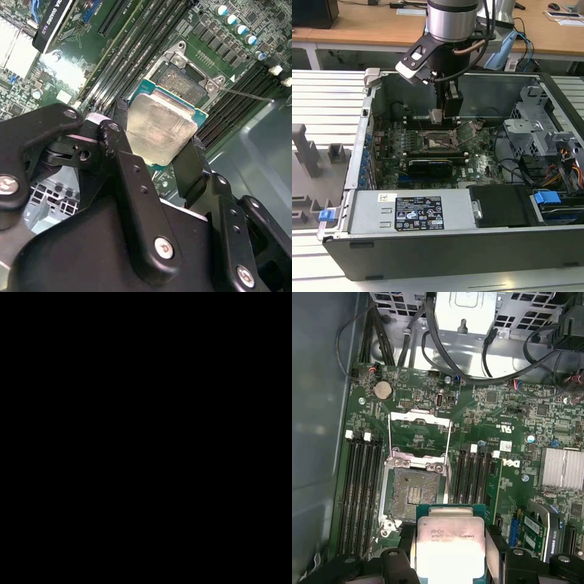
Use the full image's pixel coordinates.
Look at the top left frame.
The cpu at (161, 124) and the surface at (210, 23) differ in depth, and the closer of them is the cpu at (161, 124).
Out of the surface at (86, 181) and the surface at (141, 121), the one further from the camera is the surface at (141, 121).
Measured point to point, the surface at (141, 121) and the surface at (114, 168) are 6.1 centimetres apart.
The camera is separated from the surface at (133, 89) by 25.5 centimetres.
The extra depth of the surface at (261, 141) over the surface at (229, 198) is 14.9 centimetres.
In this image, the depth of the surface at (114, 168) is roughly 8.6 centimetres.
